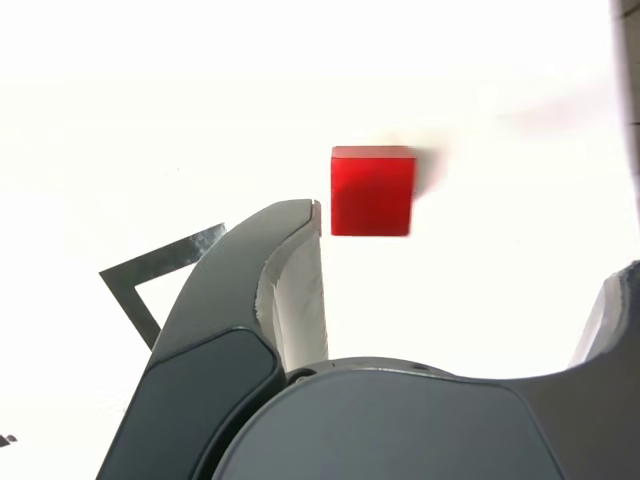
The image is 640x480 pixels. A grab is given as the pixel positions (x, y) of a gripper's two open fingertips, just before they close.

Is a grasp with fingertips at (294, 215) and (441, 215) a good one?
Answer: Yes

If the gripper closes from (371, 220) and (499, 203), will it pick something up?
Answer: No

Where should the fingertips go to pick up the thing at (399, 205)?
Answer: [[312, 182], [424, 183]]

